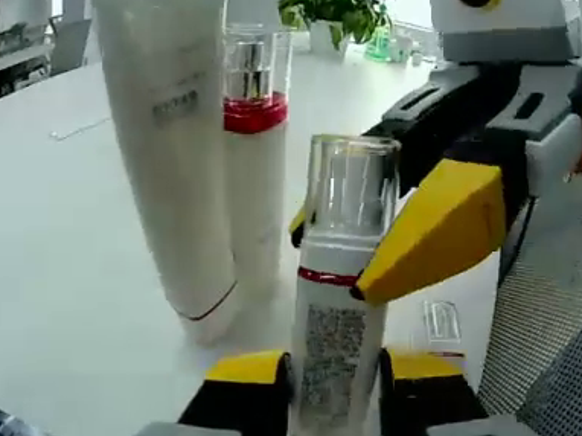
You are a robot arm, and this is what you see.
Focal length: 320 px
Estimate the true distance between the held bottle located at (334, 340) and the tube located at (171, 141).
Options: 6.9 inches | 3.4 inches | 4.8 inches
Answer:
3.4 inches
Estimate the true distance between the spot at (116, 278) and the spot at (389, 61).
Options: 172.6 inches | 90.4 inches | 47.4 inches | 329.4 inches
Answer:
47.4 inches
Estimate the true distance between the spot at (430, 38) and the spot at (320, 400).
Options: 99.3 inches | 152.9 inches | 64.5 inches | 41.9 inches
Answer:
99.3 inches
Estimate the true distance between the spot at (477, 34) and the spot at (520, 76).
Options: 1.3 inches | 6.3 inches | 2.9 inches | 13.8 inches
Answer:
1.3 inches
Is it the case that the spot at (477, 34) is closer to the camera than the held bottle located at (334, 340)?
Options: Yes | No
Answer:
No
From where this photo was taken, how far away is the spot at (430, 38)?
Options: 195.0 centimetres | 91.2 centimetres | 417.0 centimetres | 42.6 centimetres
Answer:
195.0 centimetres
